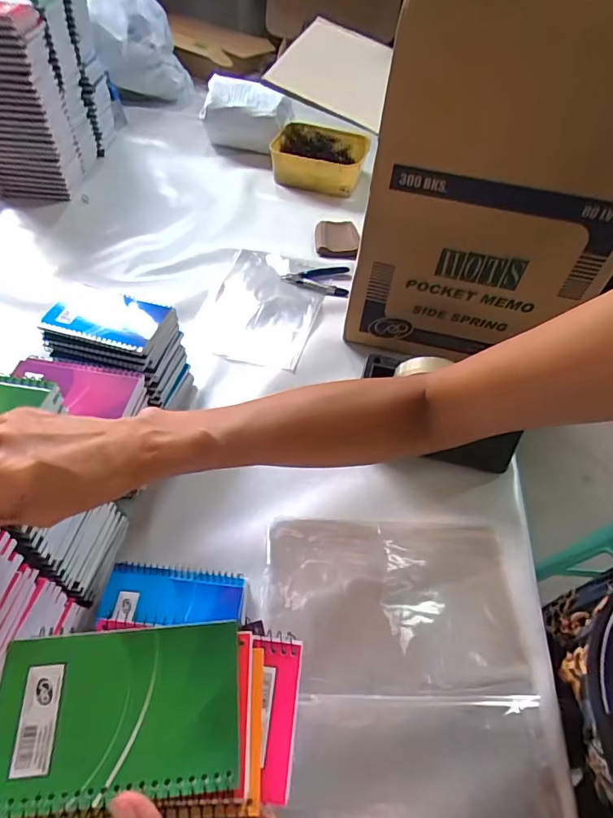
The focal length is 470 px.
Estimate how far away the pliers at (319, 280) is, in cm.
82.4
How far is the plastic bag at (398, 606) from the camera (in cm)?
49.8
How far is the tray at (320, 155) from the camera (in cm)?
103.3
